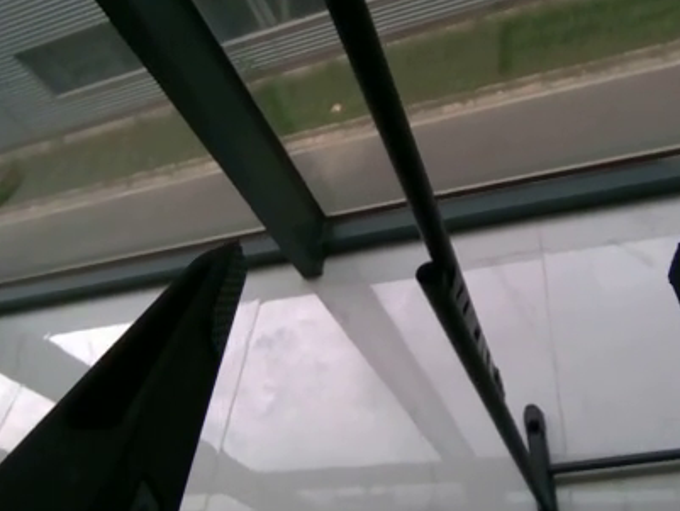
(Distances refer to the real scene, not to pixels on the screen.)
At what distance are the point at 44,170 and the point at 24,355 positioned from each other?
0.621m

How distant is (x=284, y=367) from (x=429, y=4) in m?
0.913

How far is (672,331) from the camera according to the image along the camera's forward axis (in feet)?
3.595

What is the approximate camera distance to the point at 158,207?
170.5 cm

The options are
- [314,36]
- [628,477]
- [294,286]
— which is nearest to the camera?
[628,477]

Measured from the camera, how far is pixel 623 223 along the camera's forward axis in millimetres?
1316

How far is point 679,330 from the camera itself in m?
1.090

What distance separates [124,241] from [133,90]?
613 millimetres

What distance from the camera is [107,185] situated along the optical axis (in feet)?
5.450

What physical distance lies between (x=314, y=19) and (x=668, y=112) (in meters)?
0.856

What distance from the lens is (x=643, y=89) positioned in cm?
121.6

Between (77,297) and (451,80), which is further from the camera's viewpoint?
(77,297)

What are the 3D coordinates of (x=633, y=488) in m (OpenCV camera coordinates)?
(0.544, 0.433, 0.953)

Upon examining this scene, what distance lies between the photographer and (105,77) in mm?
1369

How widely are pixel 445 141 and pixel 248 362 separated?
0.768 metres

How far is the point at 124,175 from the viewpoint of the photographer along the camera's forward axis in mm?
1621

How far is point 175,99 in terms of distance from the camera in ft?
3.805

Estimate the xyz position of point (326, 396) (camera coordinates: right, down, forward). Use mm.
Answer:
(-28, 337, 1323)

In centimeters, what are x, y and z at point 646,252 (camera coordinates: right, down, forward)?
(73.0, -0.8, 123.9)

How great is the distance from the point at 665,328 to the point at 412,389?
0.568 metres

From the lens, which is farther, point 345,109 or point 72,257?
point 72,257

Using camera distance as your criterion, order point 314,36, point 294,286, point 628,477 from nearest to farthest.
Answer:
point 628,477 < point 314,36 < point 294,286
